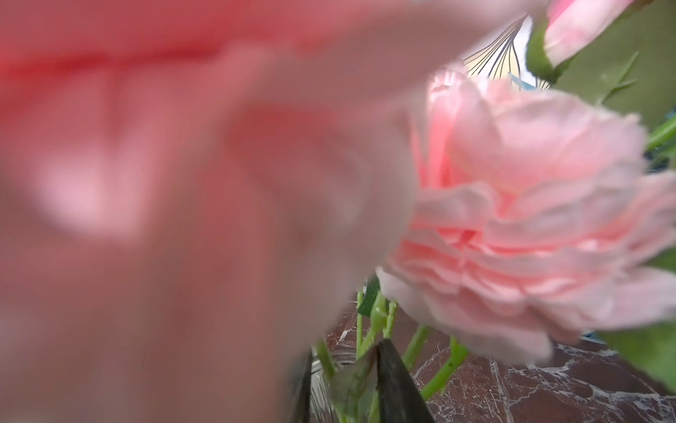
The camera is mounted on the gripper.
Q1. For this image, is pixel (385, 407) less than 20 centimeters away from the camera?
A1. Yes

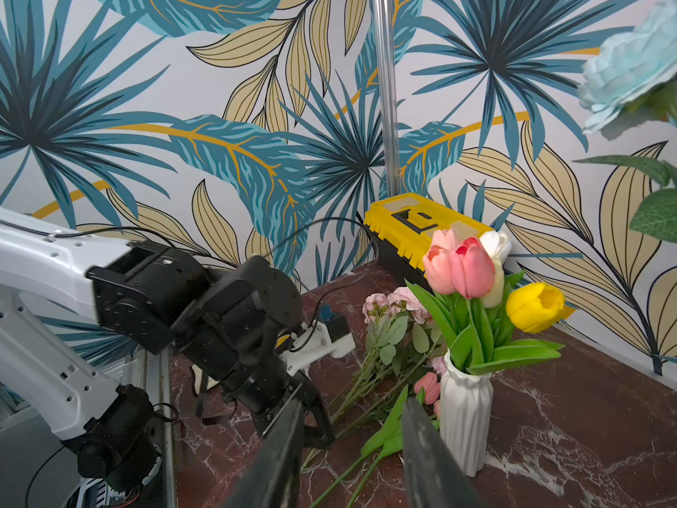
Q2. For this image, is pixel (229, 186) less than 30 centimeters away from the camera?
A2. No

